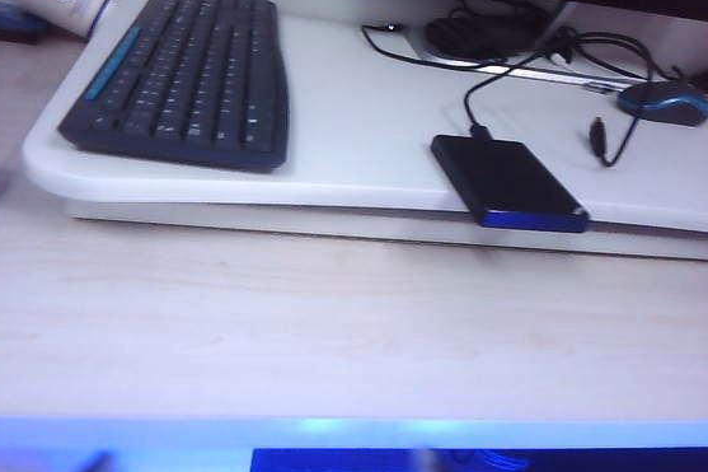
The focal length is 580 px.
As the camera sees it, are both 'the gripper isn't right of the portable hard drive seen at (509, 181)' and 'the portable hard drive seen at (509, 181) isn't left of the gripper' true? yes
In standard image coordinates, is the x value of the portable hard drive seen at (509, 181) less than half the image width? no
